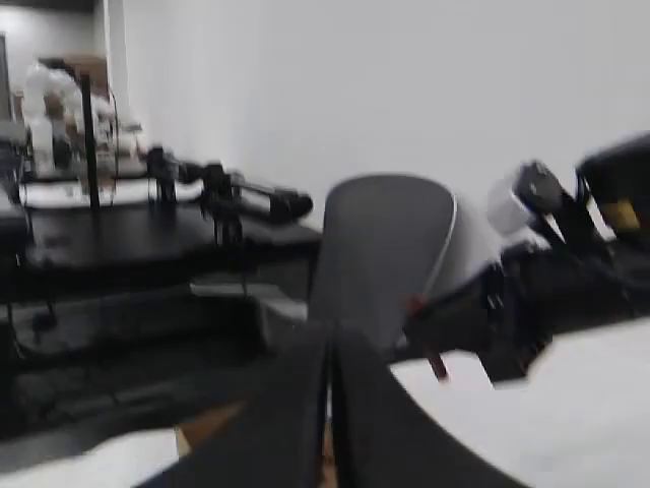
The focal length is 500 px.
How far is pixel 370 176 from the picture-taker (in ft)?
4.280

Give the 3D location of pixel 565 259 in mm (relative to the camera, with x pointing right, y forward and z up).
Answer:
(142, 299, -22)

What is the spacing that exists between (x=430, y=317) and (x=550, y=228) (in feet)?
0.330

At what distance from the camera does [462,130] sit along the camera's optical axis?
1048 millimetres

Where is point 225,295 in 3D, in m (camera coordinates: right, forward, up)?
(-0.268, 1.346, -0.196)

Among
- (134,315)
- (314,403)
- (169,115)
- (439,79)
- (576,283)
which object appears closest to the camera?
(314,403)

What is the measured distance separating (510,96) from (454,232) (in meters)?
0.310

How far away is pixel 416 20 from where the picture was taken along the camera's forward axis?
1.126 meters

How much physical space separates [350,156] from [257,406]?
4.408 feet

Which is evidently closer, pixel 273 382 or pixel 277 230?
pixel 273 382

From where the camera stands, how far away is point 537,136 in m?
0.904

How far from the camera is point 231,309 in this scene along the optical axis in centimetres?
247.2

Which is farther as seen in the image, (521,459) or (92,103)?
(92,103)

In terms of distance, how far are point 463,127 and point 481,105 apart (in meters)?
0.062

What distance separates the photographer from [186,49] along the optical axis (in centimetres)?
251.7

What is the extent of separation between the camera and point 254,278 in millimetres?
1416

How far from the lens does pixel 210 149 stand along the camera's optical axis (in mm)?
2339

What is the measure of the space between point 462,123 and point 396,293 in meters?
0.386

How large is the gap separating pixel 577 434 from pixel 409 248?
0.537m

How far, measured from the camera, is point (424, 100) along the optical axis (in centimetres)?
113.1

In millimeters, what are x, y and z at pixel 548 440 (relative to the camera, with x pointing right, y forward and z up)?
(261, 592, -255)

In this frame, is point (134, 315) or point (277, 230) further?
point (134, 315)

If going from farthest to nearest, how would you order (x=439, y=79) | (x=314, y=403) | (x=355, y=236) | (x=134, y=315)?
(x=134, y=315) → (x=355, y=236) → (x=439, y=79) → (x=314, y=403)
